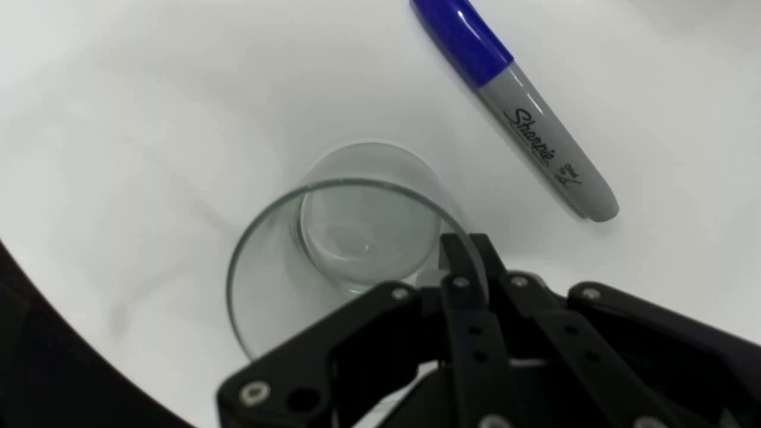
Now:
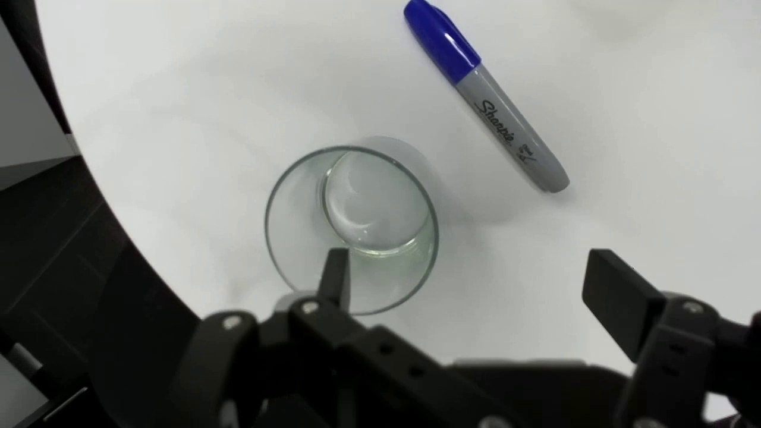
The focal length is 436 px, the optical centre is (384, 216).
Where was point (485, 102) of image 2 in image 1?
[519, 111]
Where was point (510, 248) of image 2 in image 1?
hidden
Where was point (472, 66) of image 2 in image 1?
[502, 67]
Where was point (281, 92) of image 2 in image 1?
[248, 98]
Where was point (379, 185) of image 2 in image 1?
[378, 215]
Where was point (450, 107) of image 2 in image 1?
[469, 116]
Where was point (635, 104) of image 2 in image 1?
[694, 112]
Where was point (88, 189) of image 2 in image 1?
hidden
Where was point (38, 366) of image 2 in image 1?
out of view
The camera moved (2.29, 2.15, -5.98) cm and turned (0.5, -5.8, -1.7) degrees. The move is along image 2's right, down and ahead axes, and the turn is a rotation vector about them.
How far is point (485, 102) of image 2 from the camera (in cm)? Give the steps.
Same point in image 1: (519, 111)
Lens distortion: small
With the camera's turn undone = (519, 111) rotated by (-0.5, 5.8, 1.7) degrees = (572, 116)
Parallax in x = 572 − 485 = 87 px
Pixels from centre = 572 − 384 = 188 px
Depth = (focal length × move right − pixels from centre × move ahead) ÷ parallax = (436 × 2.29 − 188 × (-5.98)) ÷ 87 = (998.44 − (-1124.24)) ÷ 87 = 2122.68 ÷ 87 = 24.4 cm
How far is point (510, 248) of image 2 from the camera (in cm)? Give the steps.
Same point in image 1: hidden, so can't triangulate
Estimated depth ≈ 27.9 cm
